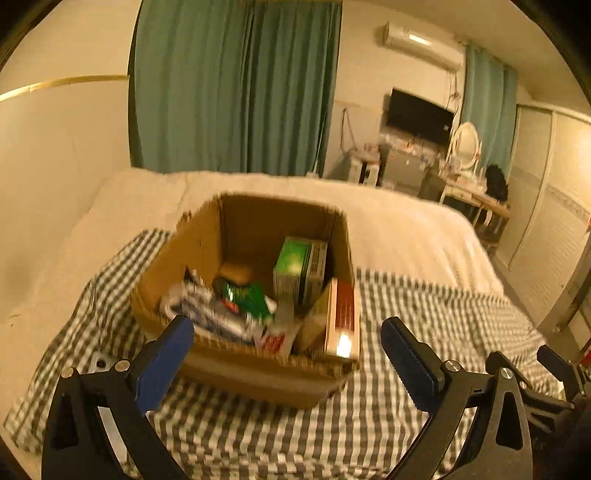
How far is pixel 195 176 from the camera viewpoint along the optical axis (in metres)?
0.67

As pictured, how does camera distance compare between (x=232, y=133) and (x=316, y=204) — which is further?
(x=232, y=133)

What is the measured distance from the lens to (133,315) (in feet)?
0.93

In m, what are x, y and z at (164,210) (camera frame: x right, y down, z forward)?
(-0.316, -0.109, 0.520)

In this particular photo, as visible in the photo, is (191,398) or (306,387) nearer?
(306,387)

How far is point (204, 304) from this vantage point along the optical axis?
23.0 centimetres

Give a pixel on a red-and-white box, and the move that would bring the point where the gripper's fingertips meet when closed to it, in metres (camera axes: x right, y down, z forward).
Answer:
[342,318], offset (0.043, 0.016, 0.036)

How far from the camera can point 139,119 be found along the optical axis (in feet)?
2.41

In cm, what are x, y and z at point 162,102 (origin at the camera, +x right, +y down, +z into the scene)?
(-64.0, -76.9, 84.9)

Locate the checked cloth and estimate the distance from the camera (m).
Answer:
[332,425], 0.209 m

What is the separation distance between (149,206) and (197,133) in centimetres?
103.4

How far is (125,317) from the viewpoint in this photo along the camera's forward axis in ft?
0.90

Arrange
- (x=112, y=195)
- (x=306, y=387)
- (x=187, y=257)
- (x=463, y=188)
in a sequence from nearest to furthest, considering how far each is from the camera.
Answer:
(x=306, y=387) < (x=187, y=257) < (x=112, y=195) < (x=463, y=188)

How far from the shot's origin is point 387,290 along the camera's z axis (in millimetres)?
392

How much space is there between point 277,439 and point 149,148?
1200 millimetres

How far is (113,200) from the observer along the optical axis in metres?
0.54

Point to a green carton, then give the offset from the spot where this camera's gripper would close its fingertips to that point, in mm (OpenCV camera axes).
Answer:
[299, 267], offset (18, -13, 193)

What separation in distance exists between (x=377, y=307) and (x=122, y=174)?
94.3cm

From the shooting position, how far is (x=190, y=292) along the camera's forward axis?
228mm

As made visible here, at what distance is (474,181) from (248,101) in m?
2.38
